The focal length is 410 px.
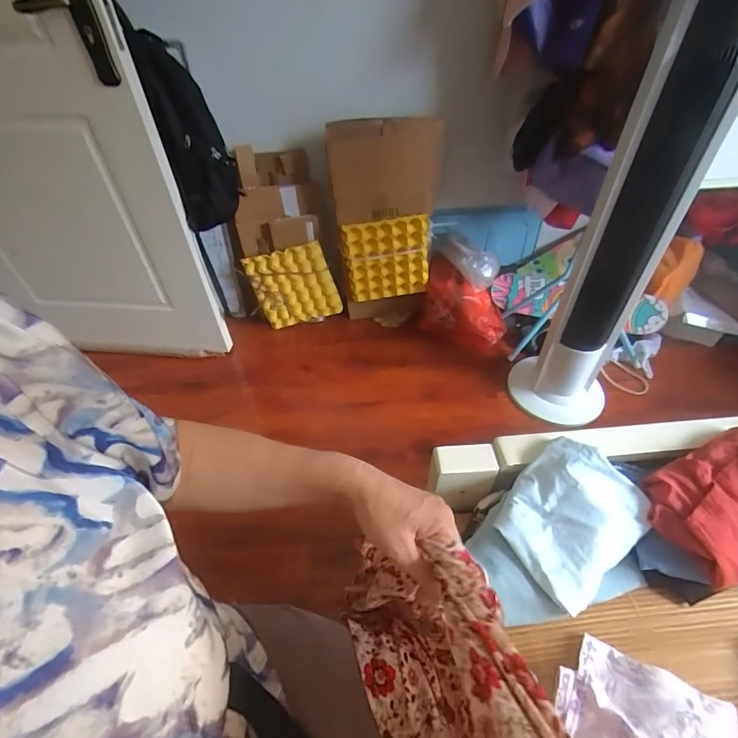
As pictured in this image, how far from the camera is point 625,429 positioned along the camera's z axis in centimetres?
71.3

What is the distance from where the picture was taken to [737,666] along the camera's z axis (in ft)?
1.69

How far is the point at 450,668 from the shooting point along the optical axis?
1.443 feet

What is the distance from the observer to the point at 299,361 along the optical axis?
1493 millimetres

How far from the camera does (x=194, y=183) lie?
1.16m

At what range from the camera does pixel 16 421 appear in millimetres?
214

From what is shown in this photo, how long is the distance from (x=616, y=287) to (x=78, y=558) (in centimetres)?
115.7

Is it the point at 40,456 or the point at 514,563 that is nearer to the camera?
the point at 40,456

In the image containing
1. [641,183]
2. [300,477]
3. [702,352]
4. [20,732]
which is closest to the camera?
[20,732]

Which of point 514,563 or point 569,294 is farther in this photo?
point 569,294

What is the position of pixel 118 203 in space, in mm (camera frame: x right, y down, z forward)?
(-718, -475, 1184)

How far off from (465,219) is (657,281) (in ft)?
2.26

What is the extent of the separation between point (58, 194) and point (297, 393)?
2.996 ft

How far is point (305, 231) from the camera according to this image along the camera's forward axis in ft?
4.62

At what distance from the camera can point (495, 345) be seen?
4.870 ft

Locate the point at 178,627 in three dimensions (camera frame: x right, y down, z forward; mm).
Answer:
(-114, 155, 249)

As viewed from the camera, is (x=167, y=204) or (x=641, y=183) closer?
(x=641, y=183)

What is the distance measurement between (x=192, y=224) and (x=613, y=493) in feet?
4.13

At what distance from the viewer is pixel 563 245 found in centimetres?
160.7

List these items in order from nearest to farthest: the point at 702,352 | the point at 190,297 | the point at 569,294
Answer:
the point at 569,294, the point at 190,297, the point at 702,352

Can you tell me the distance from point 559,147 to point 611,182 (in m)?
0.28

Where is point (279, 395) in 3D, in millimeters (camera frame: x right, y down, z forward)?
(-315, 92, 1458)

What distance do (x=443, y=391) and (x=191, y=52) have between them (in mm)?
1260
